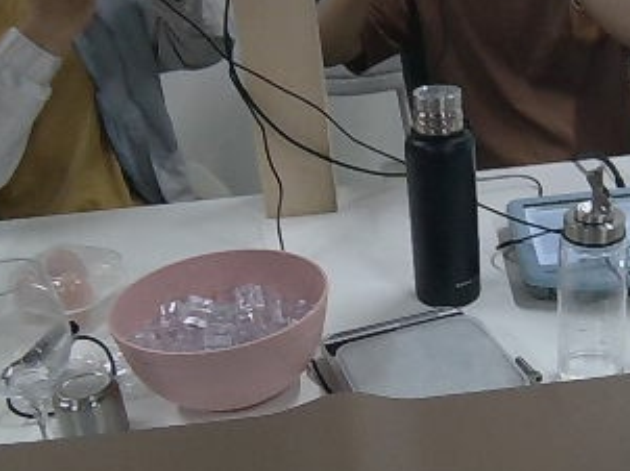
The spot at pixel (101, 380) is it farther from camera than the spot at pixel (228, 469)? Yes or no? Yes
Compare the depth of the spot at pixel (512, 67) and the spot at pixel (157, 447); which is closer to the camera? The spot at pixel (157, 447)
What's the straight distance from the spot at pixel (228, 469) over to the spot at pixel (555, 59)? ~113.8 cm
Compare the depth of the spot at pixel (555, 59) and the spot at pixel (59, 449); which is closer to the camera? The spot at pixel (59, 449)
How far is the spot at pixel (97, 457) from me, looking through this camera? ~67.2 cm
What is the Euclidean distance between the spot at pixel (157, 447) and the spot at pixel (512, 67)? ~111.1 cm
